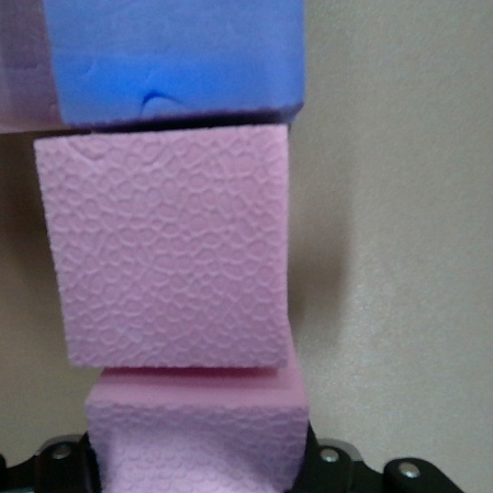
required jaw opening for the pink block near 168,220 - 6 centimetres.
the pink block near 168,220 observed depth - 10 centimetres.
